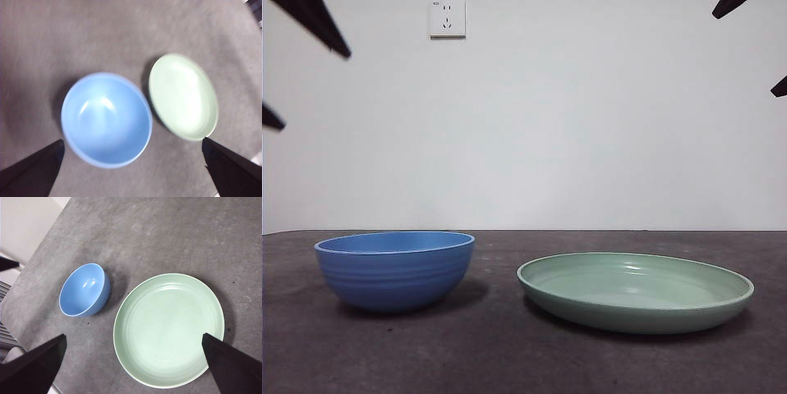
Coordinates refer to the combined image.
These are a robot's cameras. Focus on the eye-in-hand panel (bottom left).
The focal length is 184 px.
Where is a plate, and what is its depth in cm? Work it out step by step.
Position in the image: (168, 329)
Endpoints: (140, 382), (195, 278)
Size in pixels = sqrt((195 - 140)**2 + (382 - 278)**2) = 118 px
Physical size ~ 19.7 cm
Depth = focal length * physical size / size in pixels = 184 * 19.7 / 118 = 30.7 cm
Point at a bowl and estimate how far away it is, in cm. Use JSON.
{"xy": [84, 290], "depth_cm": 48.9}
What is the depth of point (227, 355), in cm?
9.3
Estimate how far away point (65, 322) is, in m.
0.487
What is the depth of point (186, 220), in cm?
42.4
